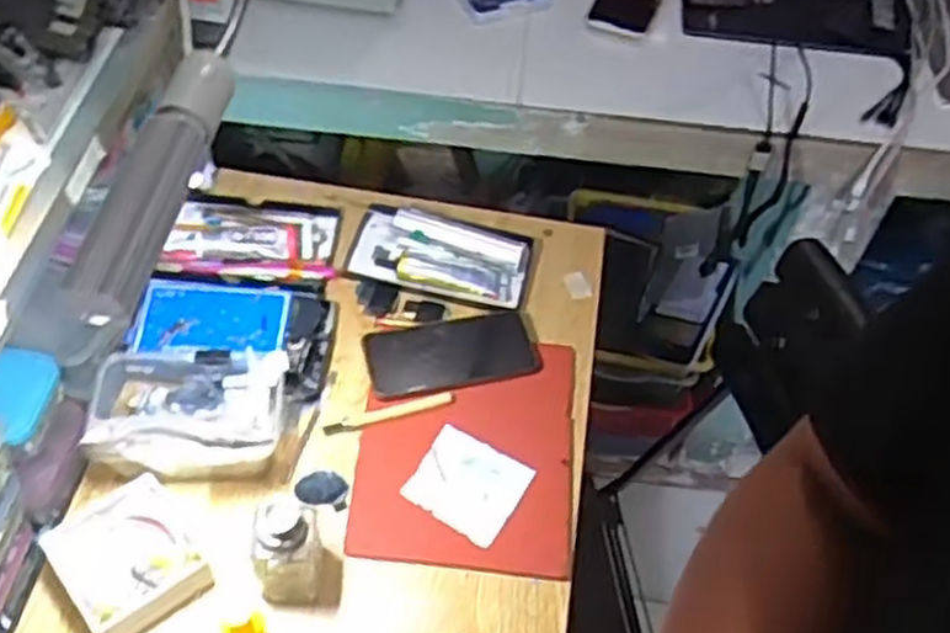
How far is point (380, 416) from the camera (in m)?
0.921
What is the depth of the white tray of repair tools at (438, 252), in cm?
103.8
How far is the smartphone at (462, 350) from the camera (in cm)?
97.0
